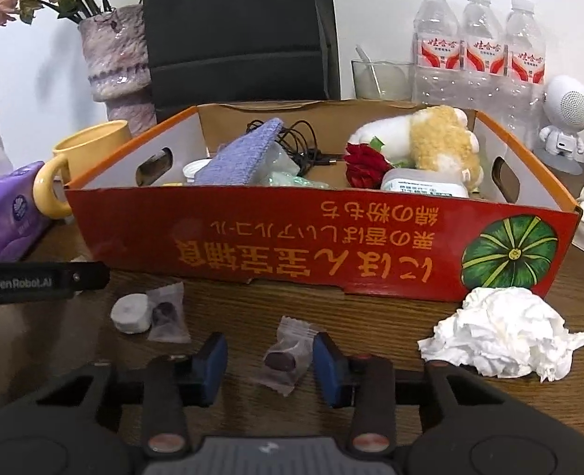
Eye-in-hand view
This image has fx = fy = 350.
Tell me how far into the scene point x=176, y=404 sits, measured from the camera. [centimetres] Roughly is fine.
roughly 6 cm
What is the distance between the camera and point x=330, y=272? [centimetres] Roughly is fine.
roughly 19 cm
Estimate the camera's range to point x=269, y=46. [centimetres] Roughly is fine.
roughly 37 cm
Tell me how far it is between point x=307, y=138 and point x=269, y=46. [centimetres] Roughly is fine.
roughly 13 cm
